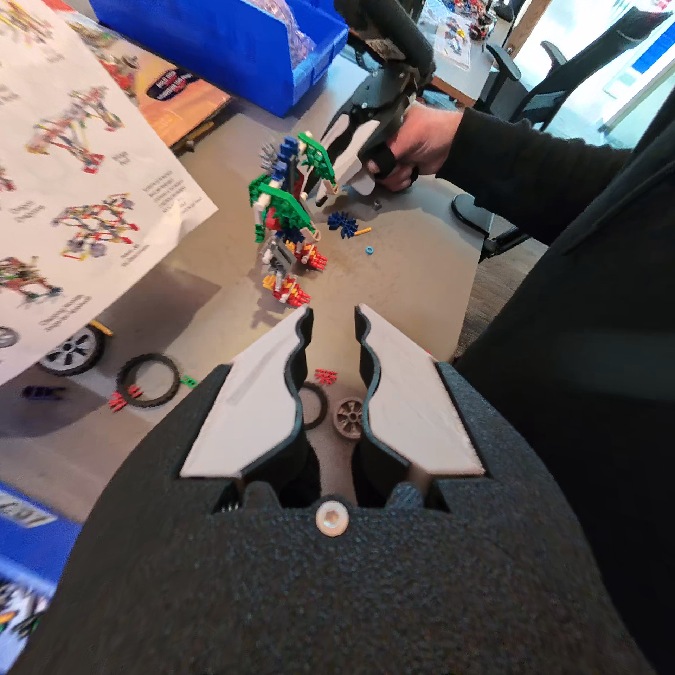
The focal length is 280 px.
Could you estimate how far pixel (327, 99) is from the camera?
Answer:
44.1 centimeters
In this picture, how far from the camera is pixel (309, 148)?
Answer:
21.7 centimeters
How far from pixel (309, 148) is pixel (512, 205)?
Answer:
27.4 centimeters
